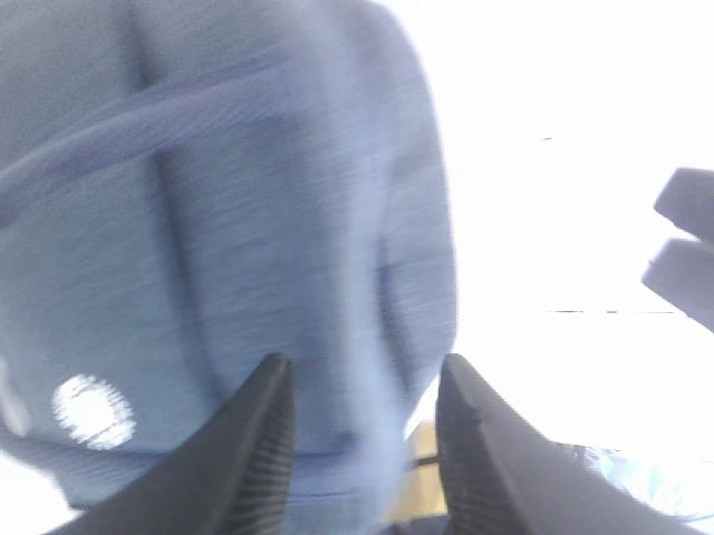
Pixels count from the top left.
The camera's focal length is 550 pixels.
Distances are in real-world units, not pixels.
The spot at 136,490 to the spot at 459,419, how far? approximately 5.4 centimeters
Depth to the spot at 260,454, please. approximately 8.7 centimeters
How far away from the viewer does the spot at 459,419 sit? approximately 9.9 centimeters
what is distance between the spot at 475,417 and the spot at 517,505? approximately 2.3 centimeters
